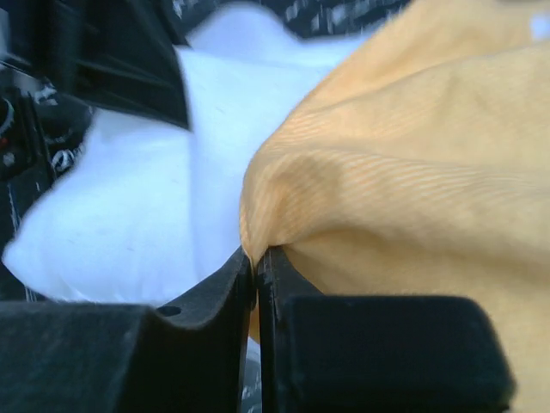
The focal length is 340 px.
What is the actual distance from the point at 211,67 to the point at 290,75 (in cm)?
4.6

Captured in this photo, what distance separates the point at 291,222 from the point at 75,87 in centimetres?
13.8

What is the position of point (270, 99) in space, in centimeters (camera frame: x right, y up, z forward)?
(-0.3, 6.4, 19.6)

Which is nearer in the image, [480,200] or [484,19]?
[480,200]

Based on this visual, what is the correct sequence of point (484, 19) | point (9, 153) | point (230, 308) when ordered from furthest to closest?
point (9, 153) → point (484, 19) → point (230, 308)

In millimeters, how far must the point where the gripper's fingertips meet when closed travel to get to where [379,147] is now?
77

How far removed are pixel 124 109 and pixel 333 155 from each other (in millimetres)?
129

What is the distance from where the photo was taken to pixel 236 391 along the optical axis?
0.230 ft

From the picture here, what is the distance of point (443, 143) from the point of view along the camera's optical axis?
168mm

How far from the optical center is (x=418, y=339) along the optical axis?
3.1 centimetres

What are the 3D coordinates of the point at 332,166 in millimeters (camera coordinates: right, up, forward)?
(24, 18, 141)

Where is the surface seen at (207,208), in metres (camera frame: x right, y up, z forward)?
(-0.040, 0.001, 0.199)

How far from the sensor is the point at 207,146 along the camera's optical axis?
19.4 cm

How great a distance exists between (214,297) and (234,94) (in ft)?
0.468

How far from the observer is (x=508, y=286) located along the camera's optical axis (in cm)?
14.2

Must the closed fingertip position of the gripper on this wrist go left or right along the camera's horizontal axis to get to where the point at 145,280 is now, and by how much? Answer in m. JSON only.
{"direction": "left", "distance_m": 0.075}

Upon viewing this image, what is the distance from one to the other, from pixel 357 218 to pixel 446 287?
51 mm

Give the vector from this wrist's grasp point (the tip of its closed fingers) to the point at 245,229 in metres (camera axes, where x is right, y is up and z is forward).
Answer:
(-0.004, 0.009, -0.015)

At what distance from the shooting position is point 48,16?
0.158 m

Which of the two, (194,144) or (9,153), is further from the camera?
(9,153)

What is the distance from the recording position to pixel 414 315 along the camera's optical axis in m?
0.033

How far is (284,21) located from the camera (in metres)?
0.439

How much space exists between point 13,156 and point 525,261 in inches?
24.70

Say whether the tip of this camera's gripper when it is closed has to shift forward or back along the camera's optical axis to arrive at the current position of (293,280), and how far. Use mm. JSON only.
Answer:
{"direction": "back", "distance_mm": 54}

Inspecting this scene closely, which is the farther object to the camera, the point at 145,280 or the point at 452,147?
the point at 145,280

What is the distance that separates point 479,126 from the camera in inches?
6.67

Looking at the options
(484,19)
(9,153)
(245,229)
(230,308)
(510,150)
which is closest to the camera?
(230,308)
